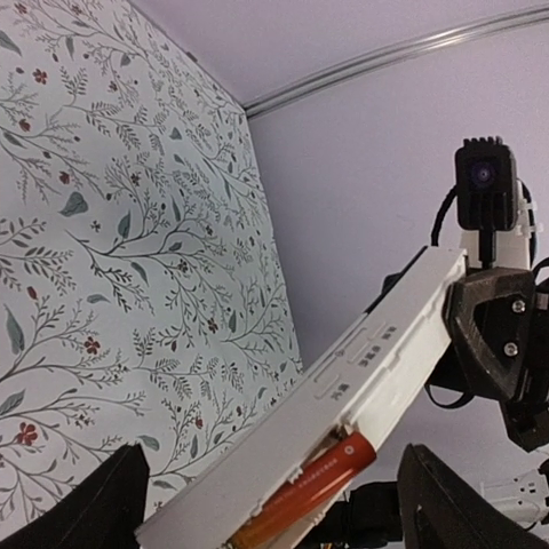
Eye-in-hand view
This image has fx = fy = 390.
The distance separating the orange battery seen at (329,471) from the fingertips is 0.6 inches.
